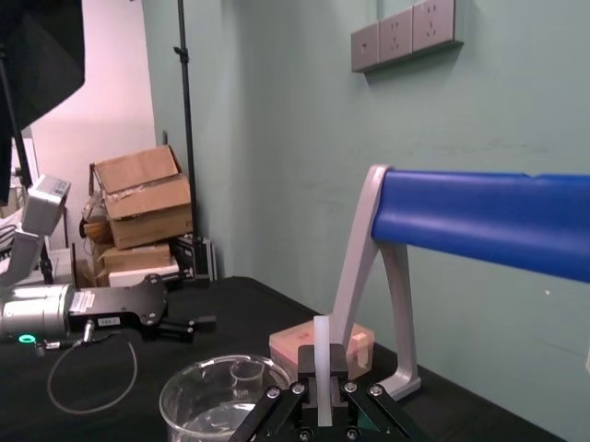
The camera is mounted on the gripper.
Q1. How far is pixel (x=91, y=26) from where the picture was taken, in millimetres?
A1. I'd say 2241 millimetres.

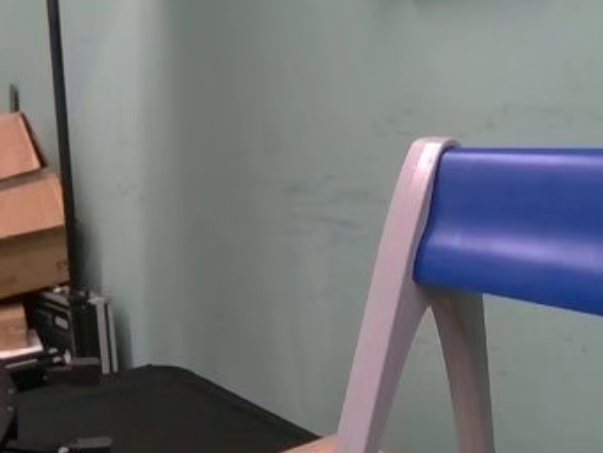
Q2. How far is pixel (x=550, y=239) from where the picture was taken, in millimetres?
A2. I'd say 299 millimetres.

